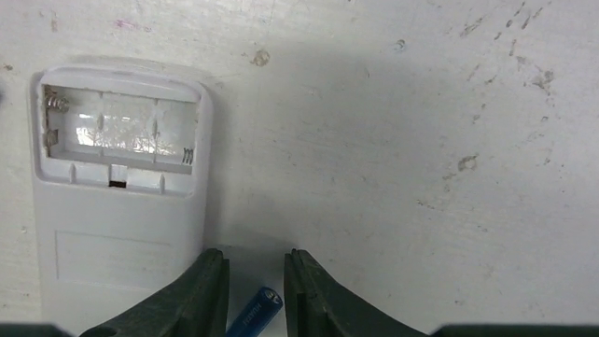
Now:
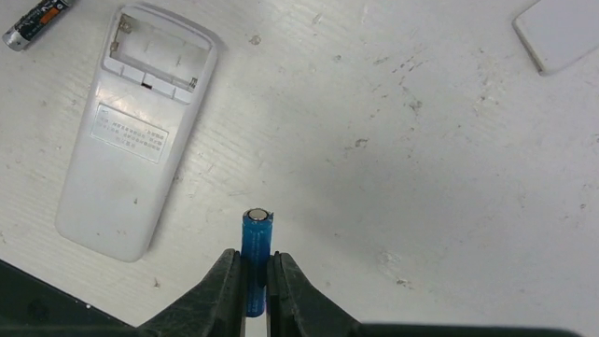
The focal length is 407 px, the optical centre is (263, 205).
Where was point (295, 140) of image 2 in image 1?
[363, 189]
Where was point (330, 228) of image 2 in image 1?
[447, 294]
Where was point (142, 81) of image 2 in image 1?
[109, 180]
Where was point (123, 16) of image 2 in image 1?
[48, 88]
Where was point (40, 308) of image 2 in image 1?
out of view
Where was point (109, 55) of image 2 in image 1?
[47, 155]
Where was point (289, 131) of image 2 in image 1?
[351, 178]
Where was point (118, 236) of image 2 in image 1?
out of view
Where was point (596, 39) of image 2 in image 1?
out of view
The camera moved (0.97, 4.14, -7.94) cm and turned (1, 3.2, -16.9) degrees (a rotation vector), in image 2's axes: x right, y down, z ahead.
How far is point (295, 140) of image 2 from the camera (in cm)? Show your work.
Match in image 1: (363, 189)
Lens distortion: small
Corrected for the turn = (363, 189) rotated by (-1, -3.2, 16.9) degrees = (339, 222)
Disparity in y = 222 - 140 = 82 px
Pixels from centre = 222 - 205 = 17 px
Depth = (focal length * move down - pixels from centre * move ahead) / disparity = (407 * 4.14 - 17 * (-7.94)) / 82 = (1684.98 - (-134.98)) / 82 = 1819.96 / 82 = 22.2 cm
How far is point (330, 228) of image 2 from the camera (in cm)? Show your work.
Match in image 1: (447, 294)
Lens distortion: small
Corrected for the turn = (447, 294) rotated by (-1, -3.2, 16.9) degrees = (387, 345)
Disparity in y = 345 - 228 = 117 px
Pixels from centre = 345 - 205 = 140 px
Depth = (focal length * move down - pixels from centre * move ahead) / disparity = (407 * 4.14 - 140 * (-7.94)) / 117 = (1684.98 - (-1111.6)) / 117 = 2796.58 / 117 = 23.9 cm
